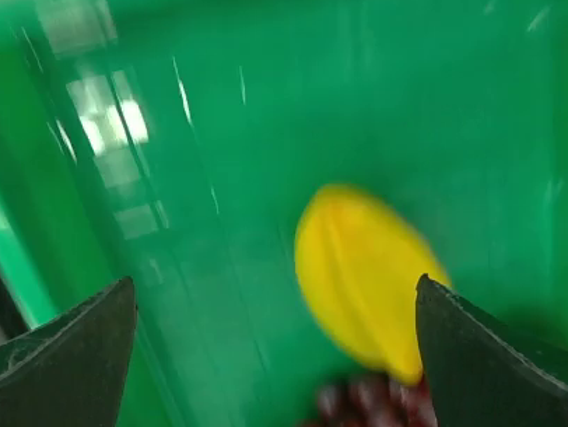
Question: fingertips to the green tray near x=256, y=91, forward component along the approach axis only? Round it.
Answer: Still 11 centimeters.

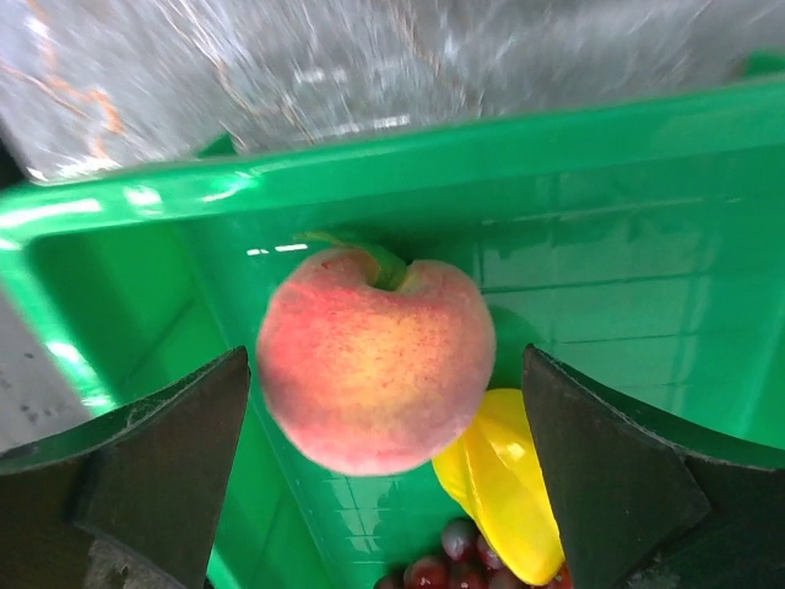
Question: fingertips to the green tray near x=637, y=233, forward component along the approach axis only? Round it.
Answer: Still 4 centimeters.

